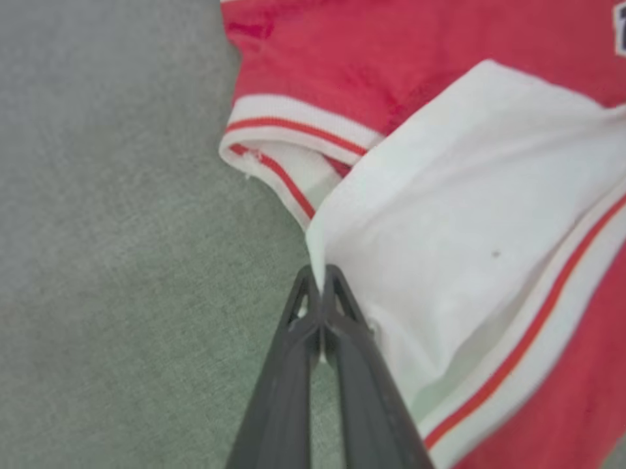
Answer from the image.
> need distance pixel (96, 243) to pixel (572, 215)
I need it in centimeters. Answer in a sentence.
A string stretched from pixel (96, 243) to pixel (572, 215) would measure 22.1 centimetres.
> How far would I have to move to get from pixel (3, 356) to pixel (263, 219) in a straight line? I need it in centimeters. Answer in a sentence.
In the real scene, pixel (3, 356) and pixel (263, 219) are separated by 14.9 centimetres, point to point.
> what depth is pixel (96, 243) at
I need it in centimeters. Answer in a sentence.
The camera depth at pixel (96, 243) is 15.7 centimetres.
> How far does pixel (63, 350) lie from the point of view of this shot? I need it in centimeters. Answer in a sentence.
In camera coordinates, pixel (63, 350) has a depth of 15.3 centimetres.
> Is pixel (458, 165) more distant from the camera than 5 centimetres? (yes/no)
yes
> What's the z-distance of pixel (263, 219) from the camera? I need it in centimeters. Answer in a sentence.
In camera coordinates, pixel (263, 219) has a depth of 14.8 centimetres.
